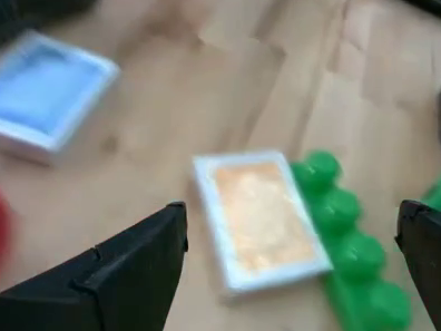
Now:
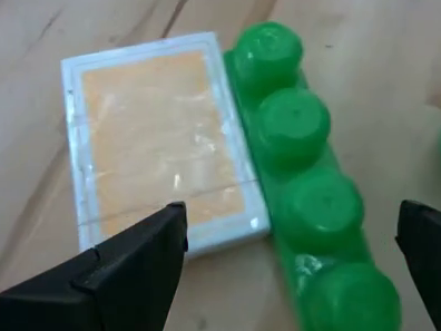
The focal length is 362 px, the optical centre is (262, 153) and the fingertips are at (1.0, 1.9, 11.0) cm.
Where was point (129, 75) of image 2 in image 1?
[238, 173]
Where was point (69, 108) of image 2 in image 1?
[206, 189]
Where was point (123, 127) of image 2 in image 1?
[240, 204]
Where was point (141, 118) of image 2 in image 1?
[249, 199]
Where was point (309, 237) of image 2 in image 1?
[355, 271]
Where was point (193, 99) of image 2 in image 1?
[276, 190]
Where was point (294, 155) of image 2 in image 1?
[344, 221]
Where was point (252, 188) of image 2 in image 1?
[318, 245]
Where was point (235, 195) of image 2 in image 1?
[308, 248]
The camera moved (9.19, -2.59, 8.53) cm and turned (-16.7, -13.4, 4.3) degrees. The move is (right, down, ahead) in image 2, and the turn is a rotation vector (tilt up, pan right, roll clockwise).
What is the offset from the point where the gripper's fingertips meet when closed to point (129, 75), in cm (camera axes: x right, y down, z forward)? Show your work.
Match in image 1: (238, 173)
Lens distortion: small
Corrected for the turn = (238, 173) rotated by (16.7, 13.4, -4.3) degrees = (322, 64)
Disparity in x = 322 - 129 = 193 px
Pixels from centre = 322 - 262 = 60 px
Depth = (focal length * move right - pixels from centre * move ahead) / disparity = (362 * 9.19 - 60 * 8.53) / 193 = (3326.78 - 511.8) / 193 = 2814.98 / 193 = 14.6 cm
Right of the camera = (x - centre x) * depth / focal length = (129 - 262) * 14.6 / 362 = -5.4 cm
Down from the camera = (y - centre y) * depth / focal length = (75 - 153) * 14.6 / 362 = -3.1 cm
From the fingertips = (right, down, depth) - fingertips = (-5.4, -3.1, 14.6) - (1.0, 1.9, 11.0) = (-6.4, -5.0, 3.6) cm
If I closed now, would that point be between the fingertips? no
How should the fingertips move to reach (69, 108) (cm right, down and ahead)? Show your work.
Match in image 1: (206, 189)
Lens distortion: small
Corrected for the turn = (206, 189) rotated by (16.7, 13.4, -4.3) degrees = (290, 83)
Disparity in x = 290 - 69 = 221 px
Pixels from centre = 290 - 262 = 28 px
Depth = (focal length * move right - pixels from centre * move ahead) / disparity = (362 * 9.19 - 28 * 8.53) / 221 = (3326.78 - 238.84) / 221 = 3087.94 / 221 = 14.0 cm
Right of the camera = (x - centre x) * depth / focal length = (69 - 262) * 14.0 / 362 = -7.5 cm
Down from the camera = (y - centre y) * depth / focal length = (108 - 153) * 14.0 / 362 = -1.7 cm
From the fingertips = (right, down, depth) - fingertips = (-7.5, -1.7, 14.0) - (1.0, 1.9, 11.0) = (-8.5, -3.6, 3.0) cm
If I closed now, would that point be between the fingertips? no
